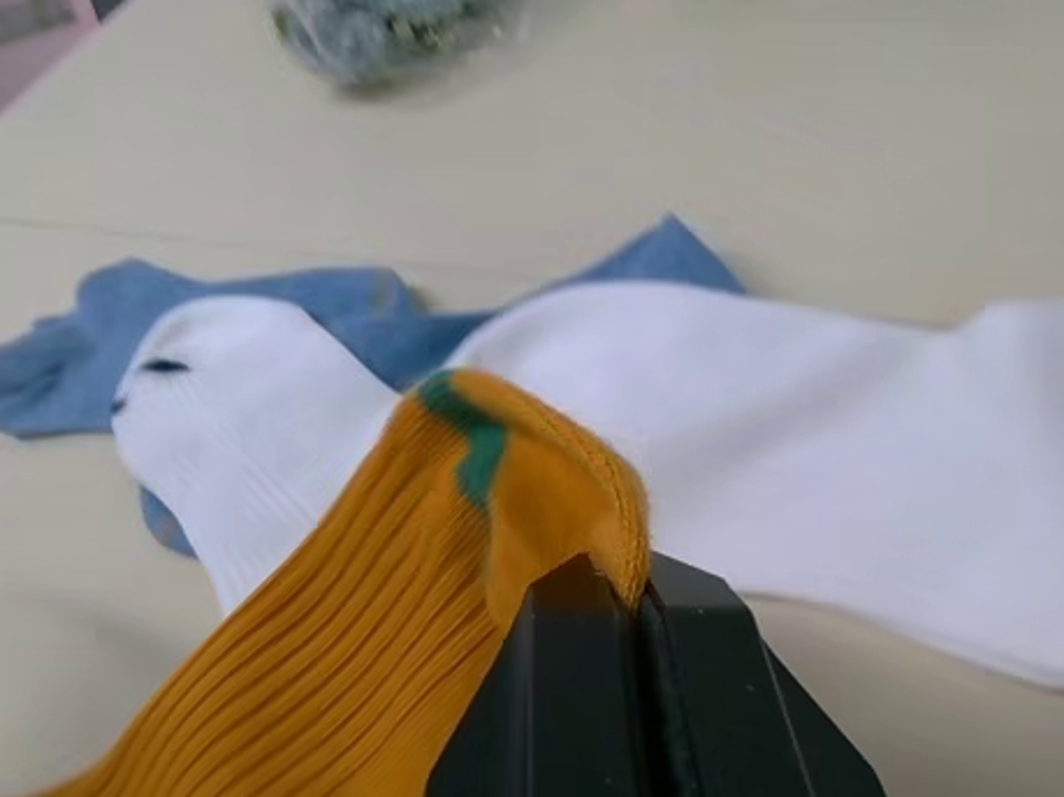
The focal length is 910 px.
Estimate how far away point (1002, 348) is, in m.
0.193
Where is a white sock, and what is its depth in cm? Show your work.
Location: (249, 434)
Edges: (166, 501), (322, 330)
Span in the image = sqrt((322 - 166)**2 + (501 - 330)**2) = 231 px
Real span ~ 7.3 cm
Distance = focal length * real span / span in the image = 910 * 7.3 / 231 = 28.8 cm
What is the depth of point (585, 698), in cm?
6.6
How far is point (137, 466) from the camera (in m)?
0.302
